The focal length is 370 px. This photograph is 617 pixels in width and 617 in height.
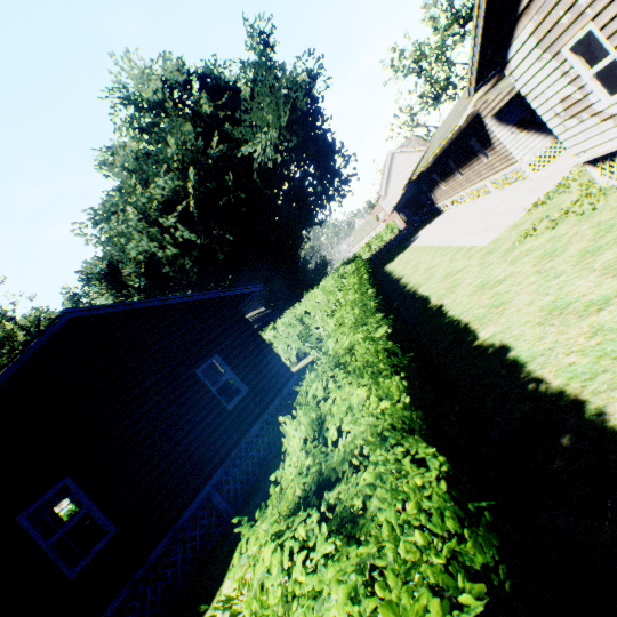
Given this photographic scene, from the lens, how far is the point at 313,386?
467 centimetres

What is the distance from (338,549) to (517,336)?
6.01m

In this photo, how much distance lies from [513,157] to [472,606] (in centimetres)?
2081

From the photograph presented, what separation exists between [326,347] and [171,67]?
32.0 meters

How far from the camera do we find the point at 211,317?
1269cm

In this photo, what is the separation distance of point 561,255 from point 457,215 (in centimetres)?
2027

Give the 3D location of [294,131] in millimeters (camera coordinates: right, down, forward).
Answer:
(-1050, -13248, 26906)

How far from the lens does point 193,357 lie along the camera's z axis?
11437mm

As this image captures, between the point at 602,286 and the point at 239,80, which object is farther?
the point at 239,80

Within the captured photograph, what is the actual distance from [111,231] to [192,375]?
1758 centimetres

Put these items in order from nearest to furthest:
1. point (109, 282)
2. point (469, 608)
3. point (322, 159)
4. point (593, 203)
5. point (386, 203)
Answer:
point (469, 608)
point (593, 203)
point (109, 282)
point (322, 159)
point (386, 203)

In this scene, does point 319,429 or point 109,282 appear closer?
point 319,429

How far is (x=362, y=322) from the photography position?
6101mm

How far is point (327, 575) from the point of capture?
180 centimetres

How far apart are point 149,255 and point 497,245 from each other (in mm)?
25025

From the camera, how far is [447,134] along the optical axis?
761 inches

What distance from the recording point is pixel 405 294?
17.2 m

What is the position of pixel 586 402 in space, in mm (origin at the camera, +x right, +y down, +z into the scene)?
(3359, 1129, 4389)

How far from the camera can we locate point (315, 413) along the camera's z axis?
424cm

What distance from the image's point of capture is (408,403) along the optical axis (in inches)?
118

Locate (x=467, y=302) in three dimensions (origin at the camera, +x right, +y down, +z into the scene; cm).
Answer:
(448, -20, 1018)

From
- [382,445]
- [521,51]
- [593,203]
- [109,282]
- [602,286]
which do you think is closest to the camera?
[382,445]

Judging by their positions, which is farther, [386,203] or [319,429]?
[386,203]
